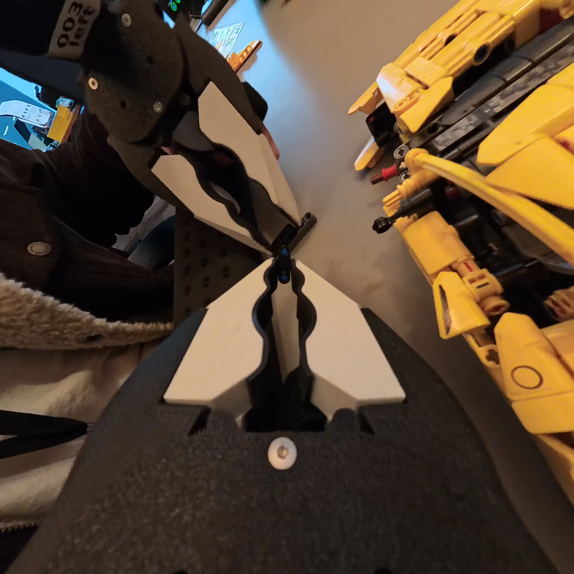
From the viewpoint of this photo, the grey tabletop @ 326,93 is 21.4 centimetres away.
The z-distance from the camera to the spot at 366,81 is 18.9 centimetres.
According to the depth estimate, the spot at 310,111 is 22.2 centimetres from the camera.
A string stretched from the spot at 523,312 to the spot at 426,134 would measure 9.3 centimetres.
